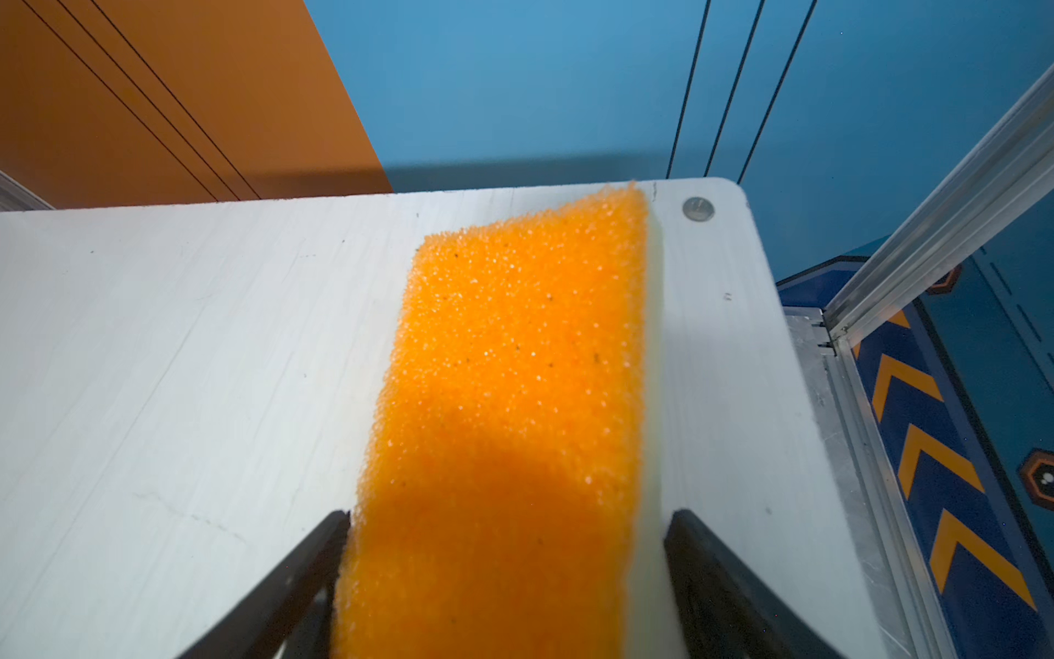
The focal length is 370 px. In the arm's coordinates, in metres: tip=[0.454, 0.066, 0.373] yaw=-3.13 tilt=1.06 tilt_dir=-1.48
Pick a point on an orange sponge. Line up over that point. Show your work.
Orange sponge: pixel (514, 372)
Spot straight below the gripper: (517, 535)
Gap right in the image ≈ 0.005 m
Gap up in the image ≈ 0.027 m
Image right, in the arm's axes = (cos(yaw), sin(yaw)) = (cos(-3.13), sin(-3.13)) = (-1.000, -0.012)
Image up, in the arm's axes = (-sin(yaw), cos(yaw)) = (0.012, -1.000)
Move = gap right · image right + gap up · image up = 0.005 · (-1.000, -0.012) + 0.027 · (0.012, -1.000) = (-0.005, -0.027) m
New position = tip + move = (0.454, 0.066) + (-0.005, -0.027) = (0.449, 0.039) m
Distance to move = √((-0.005)² + (-0.027)²) = 0.027 m
Lined up already (within 0.02 m)? 0.027 ≥ 0.02, so no
